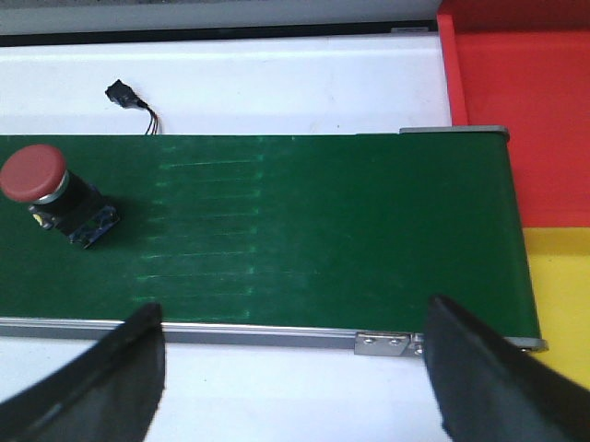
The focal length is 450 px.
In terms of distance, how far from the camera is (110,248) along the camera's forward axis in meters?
0.32

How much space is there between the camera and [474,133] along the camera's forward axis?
13.22 inches

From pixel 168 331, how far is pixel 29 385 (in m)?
0.15

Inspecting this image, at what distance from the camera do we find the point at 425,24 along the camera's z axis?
1.573 ft

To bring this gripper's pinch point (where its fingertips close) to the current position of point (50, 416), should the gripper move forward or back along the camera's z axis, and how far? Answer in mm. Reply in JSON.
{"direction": "back", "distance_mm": 50}

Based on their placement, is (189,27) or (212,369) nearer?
(212,369)

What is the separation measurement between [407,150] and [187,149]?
0.546 feet

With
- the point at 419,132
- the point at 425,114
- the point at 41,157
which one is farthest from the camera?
the point at 425,114

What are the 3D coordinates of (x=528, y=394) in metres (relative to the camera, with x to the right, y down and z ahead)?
(0.037, 0.029, 0.072)

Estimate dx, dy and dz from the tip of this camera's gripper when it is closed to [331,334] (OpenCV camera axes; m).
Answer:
(0.022, 0.046, 0.168)

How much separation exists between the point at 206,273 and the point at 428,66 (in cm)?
30.6

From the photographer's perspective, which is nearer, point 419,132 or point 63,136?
point 419,132

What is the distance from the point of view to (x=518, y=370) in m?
0.08

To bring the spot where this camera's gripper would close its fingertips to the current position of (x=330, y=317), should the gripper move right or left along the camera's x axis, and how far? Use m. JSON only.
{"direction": "right", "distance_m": 0.021}

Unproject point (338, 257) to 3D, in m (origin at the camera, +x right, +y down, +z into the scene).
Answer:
(0.031, 0.031, 0.303)

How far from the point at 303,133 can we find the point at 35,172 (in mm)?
236

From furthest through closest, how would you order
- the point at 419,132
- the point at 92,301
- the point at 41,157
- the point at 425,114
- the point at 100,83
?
the point at 100,83
the point at 425,114
the point at 419,132
the point at 92,301
the point at 41,157

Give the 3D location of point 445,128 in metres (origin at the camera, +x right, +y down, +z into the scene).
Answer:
(0.114, -0.061, 0.339)

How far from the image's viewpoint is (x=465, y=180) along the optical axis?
320 millimetres

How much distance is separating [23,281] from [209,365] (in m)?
0.14

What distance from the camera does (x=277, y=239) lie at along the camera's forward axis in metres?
0.31

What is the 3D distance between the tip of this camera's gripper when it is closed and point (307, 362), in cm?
24.0

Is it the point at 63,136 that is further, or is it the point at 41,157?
the point at 63,136

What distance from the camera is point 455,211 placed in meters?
0.31

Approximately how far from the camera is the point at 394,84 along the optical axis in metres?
0.45

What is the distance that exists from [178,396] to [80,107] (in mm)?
306

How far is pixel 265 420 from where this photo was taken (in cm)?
32.7
